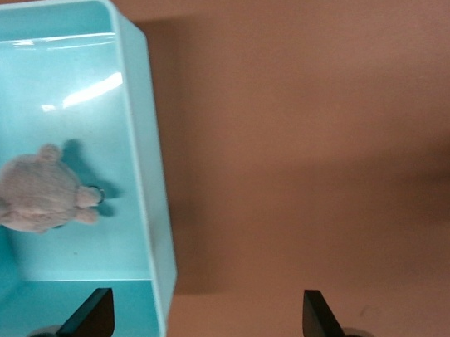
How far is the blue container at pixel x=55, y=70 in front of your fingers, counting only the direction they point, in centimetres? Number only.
19.8

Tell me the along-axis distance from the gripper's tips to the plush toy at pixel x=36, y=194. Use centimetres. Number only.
16.8

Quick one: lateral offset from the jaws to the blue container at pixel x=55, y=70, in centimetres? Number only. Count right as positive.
-17.8

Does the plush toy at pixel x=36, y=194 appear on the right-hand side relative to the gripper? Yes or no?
no

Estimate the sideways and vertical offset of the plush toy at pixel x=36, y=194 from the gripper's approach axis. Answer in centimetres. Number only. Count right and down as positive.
[-18.7, -3.9]

